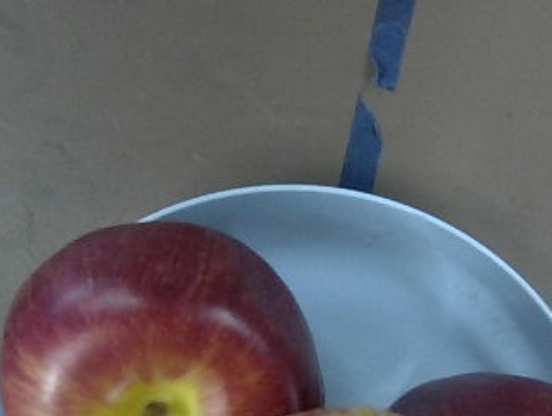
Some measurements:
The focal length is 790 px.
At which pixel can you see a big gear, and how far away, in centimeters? I can't see the big gear here.
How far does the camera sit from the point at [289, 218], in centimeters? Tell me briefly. Looks like 21.8 cm.
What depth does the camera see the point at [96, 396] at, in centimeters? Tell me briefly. Around 16.3 cm.
